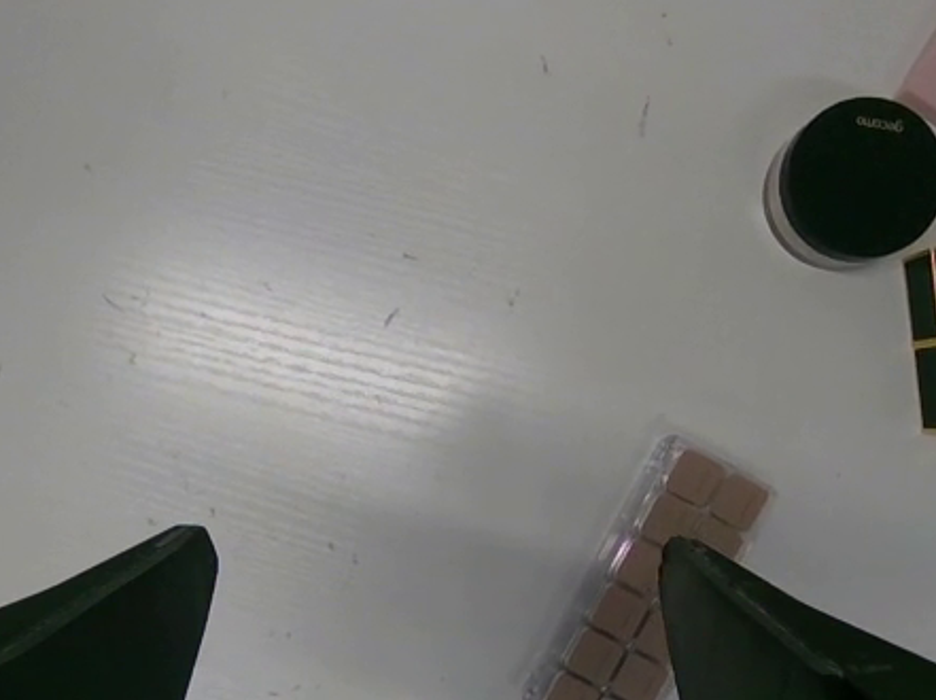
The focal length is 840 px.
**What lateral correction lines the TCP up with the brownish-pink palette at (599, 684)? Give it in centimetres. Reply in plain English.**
Around 6.1 centimeters right.

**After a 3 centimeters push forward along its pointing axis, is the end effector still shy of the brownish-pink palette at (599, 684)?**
Yes.

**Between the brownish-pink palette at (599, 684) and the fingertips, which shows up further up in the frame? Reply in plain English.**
In the frame, the fingertips appear further up.

